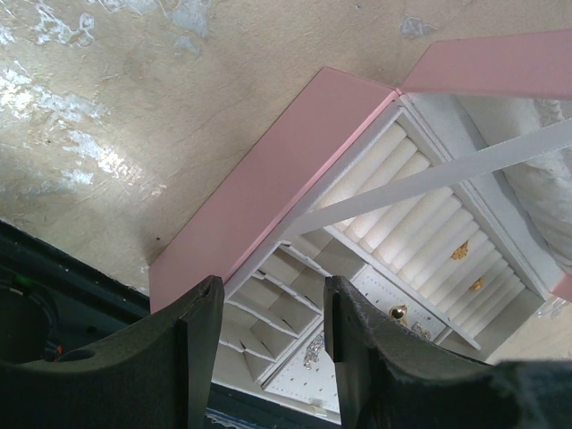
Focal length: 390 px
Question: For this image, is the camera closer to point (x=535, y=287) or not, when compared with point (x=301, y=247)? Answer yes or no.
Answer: no

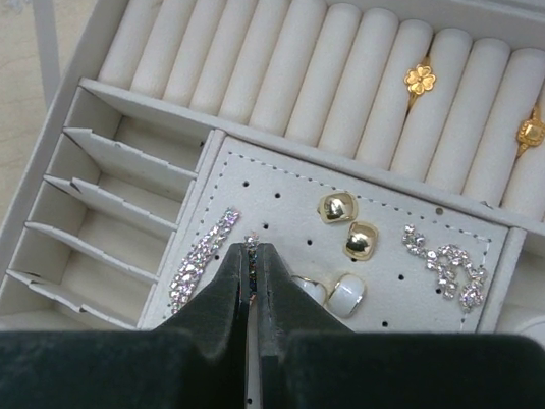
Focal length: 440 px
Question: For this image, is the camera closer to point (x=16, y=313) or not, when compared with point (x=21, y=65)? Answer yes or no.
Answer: yes

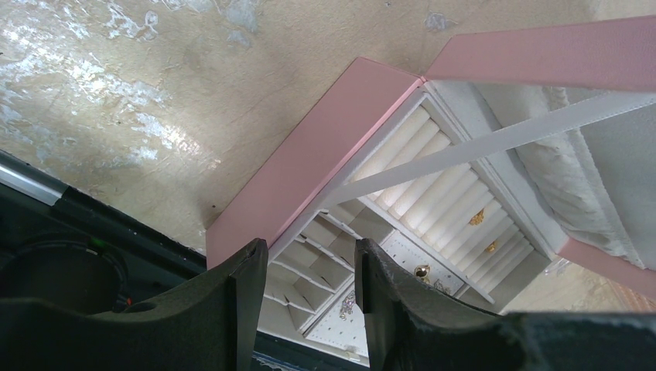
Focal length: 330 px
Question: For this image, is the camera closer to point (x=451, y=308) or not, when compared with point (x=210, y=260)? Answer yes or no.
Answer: yes

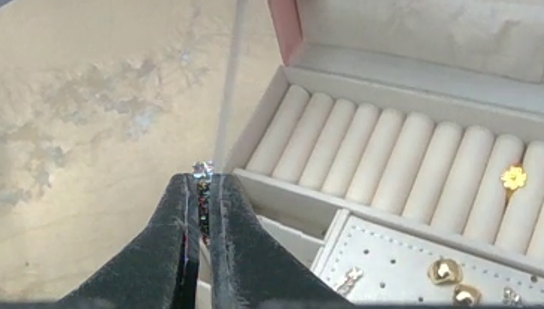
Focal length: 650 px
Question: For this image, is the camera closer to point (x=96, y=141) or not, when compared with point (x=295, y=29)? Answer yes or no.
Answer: no

